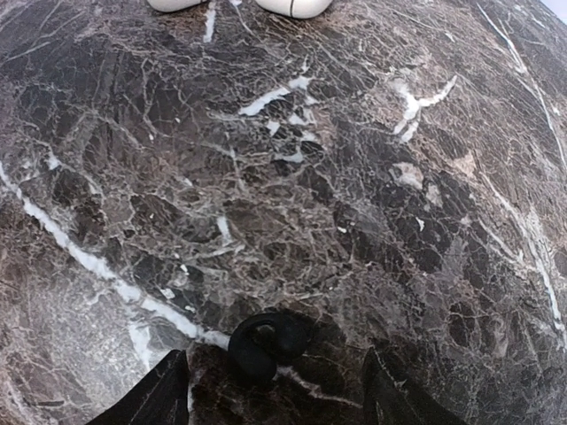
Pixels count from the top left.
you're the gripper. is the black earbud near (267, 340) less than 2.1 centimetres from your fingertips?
Yes.
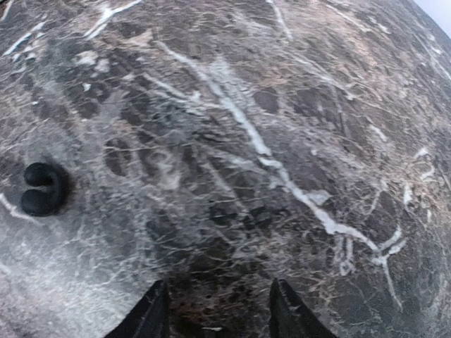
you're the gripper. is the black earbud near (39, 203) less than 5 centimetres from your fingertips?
No.
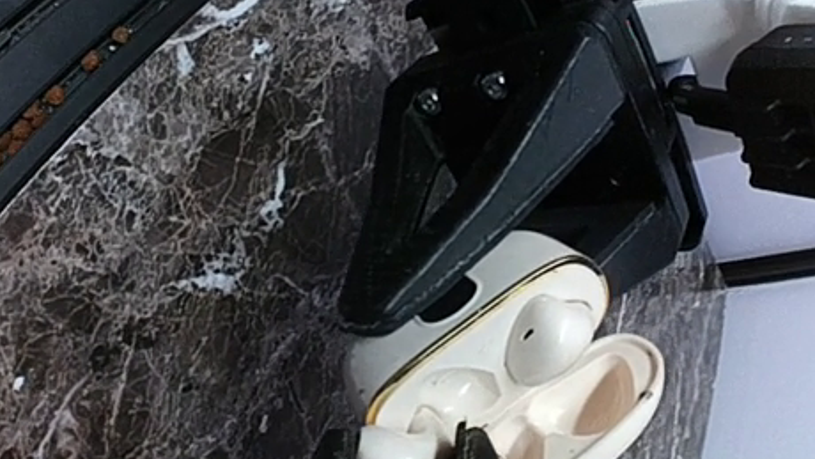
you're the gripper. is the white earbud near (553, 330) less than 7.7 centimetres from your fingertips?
Yes.
